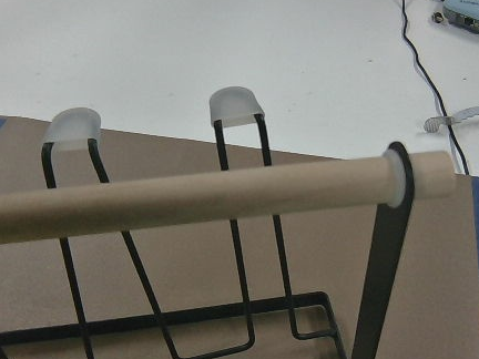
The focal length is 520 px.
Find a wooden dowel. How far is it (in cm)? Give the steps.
Location: (113, 207)
Endpoints: (149, 180), (155, 226)
Apparent size = √((155 - 149)² + (226 - 180)²) = 46 px
True size ≈ 1.3 cm
Depth = focal length × true size / apparent size = 520 × 1.3 / 46 = 14.7 cm
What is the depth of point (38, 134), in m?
0.440
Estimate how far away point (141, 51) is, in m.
0.723
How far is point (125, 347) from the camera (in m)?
0.303
